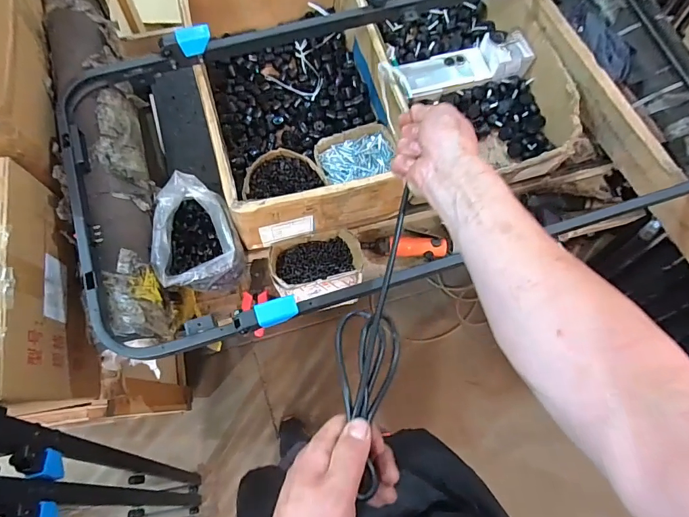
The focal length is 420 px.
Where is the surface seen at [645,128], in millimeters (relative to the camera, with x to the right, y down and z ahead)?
(540, -234, 802)

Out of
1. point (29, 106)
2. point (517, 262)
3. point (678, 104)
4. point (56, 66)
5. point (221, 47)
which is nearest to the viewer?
point (517, 262)

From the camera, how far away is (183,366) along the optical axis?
128.5 cm

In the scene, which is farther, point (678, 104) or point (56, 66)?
point (678, 104)

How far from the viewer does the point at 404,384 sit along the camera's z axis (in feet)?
4.910

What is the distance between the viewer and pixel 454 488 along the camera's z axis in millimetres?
554

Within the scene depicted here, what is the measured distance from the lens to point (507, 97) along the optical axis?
3.106 ft

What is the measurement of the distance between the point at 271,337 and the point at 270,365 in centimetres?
9.6

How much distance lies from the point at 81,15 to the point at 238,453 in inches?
48.03

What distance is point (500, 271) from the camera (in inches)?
14.80

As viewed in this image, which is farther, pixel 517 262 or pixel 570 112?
pixel 570 112

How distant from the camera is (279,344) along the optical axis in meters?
1.405

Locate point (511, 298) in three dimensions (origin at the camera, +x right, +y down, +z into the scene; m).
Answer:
(0.140, 0.035, 0.365)

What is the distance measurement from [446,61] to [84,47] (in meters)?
0.717

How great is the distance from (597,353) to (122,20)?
58.80 inches

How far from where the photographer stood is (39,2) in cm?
73.9

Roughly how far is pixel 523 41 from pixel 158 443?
1.490 m

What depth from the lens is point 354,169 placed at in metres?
0.832

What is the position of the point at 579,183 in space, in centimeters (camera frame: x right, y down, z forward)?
(53.6, -17.2, 100.6)

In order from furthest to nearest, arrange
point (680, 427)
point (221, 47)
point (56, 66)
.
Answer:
1. point (221, 47)
2. point (56, 66)
3. point (680, 427)

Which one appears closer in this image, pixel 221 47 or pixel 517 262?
pixel 517 262

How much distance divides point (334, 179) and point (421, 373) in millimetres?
921

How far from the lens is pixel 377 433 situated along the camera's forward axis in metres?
0.374
